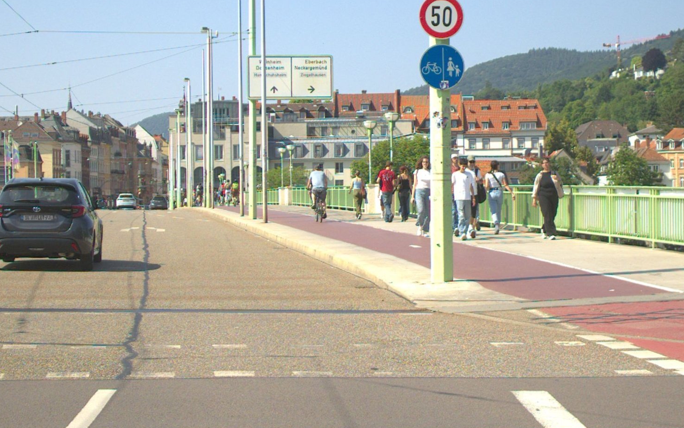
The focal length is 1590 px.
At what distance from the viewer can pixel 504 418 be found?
999cm

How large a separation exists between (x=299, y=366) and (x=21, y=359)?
227 centimetres

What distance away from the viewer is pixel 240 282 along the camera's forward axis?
70.7 ft

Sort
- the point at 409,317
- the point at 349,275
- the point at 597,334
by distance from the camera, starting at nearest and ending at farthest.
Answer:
the point at 597,334
the point at 409,317
the point at 349,275

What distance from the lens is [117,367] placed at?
1226 cm

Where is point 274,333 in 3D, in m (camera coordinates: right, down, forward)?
(-0.64, 1.11, 14.94)

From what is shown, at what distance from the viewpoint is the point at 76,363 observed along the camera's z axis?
12.5 meters

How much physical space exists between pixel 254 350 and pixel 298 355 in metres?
0.47

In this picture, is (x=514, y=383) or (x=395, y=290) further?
(x=395, y=290)

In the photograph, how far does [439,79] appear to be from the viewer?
68.2 feet

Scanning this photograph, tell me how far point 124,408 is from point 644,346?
5.71 m

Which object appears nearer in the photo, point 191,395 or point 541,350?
point 191,395

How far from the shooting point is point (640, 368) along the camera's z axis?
41.6 feet

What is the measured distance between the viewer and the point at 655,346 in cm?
1417

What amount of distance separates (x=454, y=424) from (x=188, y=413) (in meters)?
1.70

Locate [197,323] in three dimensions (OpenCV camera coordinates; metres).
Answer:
(-1.44, 1.08, 15.81)

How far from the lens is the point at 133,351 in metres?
13.4

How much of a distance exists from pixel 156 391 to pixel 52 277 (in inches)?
456

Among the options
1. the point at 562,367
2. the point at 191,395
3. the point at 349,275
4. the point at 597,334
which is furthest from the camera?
the point at 349,275

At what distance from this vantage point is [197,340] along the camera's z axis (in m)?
14.3

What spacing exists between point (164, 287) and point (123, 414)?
10.7 metres

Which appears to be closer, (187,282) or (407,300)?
(407,300)

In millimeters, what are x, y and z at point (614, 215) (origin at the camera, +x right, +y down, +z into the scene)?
(5165, 24, 30139)
